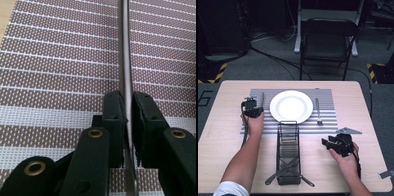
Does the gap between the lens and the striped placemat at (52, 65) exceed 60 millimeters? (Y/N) Y
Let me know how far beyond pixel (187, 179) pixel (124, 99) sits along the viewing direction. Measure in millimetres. 44 millimeters
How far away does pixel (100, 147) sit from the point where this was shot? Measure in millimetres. 63 millimeters
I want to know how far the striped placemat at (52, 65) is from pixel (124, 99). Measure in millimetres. 57 millimeters
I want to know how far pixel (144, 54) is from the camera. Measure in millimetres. 140 millimeters
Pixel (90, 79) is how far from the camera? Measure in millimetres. 122 millimeters
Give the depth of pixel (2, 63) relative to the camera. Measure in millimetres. 117 millimeters
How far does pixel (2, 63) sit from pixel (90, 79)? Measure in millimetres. 57 millimeters
